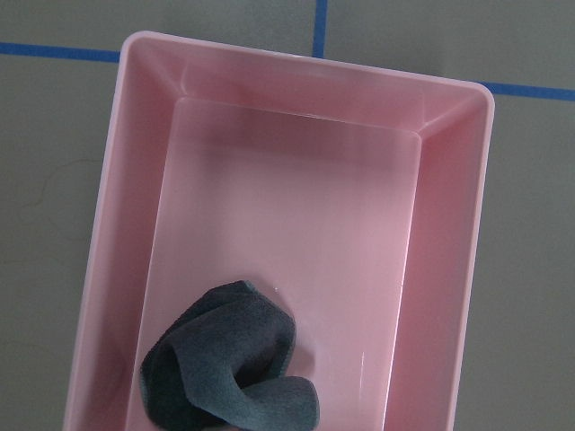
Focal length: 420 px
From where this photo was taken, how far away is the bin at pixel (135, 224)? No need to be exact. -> 319 mm
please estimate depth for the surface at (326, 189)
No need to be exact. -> 369 mm
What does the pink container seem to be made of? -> Smooth plastic
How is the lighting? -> Rather dim
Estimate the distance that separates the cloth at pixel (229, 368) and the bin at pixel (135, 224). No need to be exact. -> 130 mm
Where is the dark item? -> It is lying inside the pink container.
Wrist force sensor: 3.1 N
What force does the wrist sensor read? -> The wrist force sensor reads 3.1 N.
